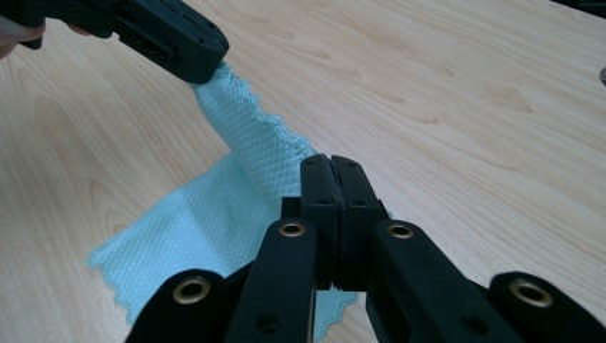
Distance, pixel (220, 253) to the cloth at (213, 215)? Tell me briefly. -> Close to 27 mm.
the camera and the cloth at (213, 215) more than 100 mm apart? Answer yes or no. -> Yes
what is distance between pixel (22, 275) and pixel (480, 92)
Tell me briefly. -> It's about 353 mm.
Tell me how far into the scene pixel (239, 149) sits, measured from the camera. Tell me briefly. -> I'd estimate 139 mm.
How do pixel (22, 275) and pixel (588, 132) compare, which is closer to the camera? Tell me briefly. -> Pixel (22, 275) is closest.
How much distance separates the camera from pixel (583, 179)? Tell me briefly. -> Approximately 208 mm.
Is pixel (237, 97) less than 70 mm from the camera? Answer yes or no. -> No
